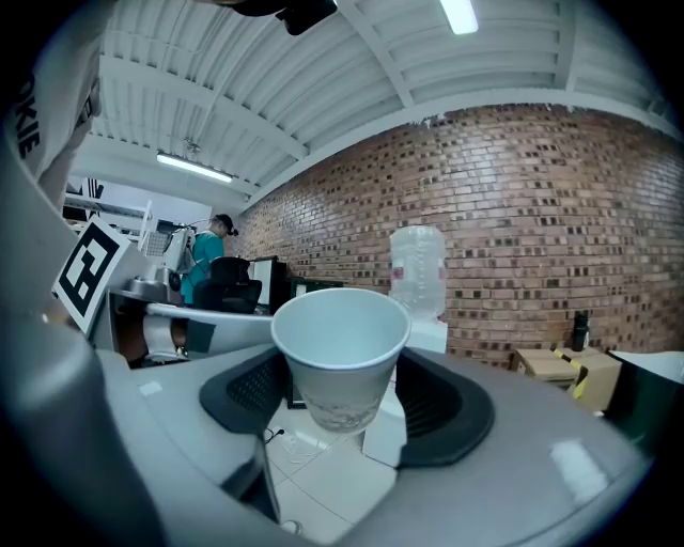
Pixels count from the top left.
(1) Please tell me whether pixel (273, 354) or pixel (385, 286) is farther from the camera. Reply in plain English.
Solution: Seen from the camera, of pixel (273, 354) and pixel (385, 286) the further one is pixel (385, 286).
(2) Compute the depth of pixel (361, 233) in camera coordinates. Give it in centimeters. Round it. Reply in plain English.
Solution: Looking through the camera, pixel (361, 233) is about 125 centimetres away.
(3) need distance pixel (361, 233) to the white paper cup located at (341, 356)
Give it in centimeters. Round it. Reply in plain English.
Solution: The white paper cup located at (341, 356) lies at a distance from pixel (361, 233) of about 122 centimetres.
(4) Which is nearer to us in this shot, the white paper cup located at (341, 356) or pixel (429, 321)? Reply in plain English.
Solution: The white paper cup located at (341, 356) and pixel (429, 321) differ in depth, and the closer of them is the white paper cup located at (341, 356).
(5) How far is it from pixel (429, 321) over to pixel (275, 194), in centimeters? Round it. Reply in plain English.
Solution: The direct distance between pixel (429, 321) and pixel (275, 194) works out to 252 centimetres.
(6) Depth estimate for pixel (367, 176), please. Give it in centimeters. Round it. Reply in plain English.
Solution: Along the camera's viewing axis, pixel (367, 176) is 127 centimetres out.
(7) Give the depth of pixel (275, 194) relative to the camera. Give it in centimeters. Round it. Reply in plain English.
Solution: Looking through the camera, pixel (275, 194) is about 222 centimetres away.
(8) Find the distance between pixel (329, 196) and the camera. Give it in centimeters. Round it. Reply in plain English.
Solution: Measured from the camera, pixel (329, 196) is 151 centimetres away.
